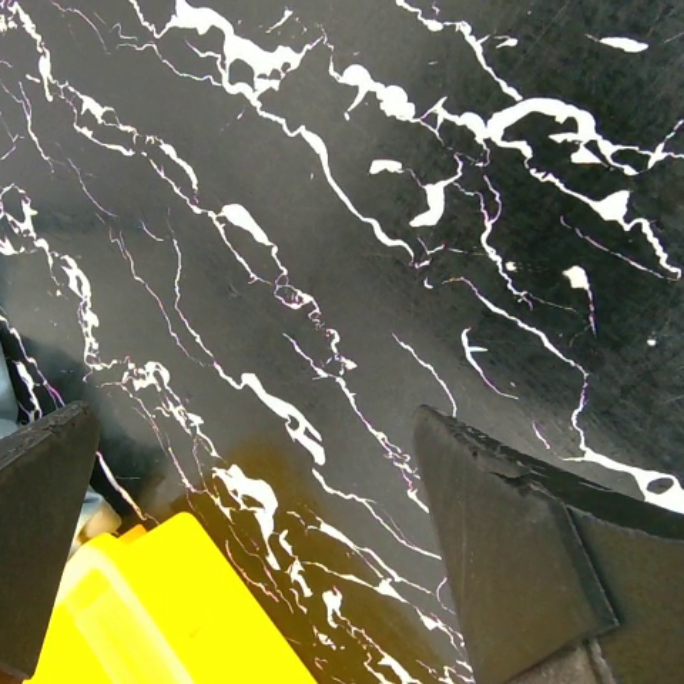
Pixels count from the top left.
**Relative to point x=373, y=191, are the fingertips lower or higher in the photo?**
The fingertips are lower in the photo.

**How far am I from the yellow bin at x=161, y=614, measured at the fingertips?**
The yellow bin at x=161, y=614 is located 0.147 meters from the end effector's fingertips.

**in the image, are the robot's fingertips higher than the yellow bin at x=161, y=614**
Yes.

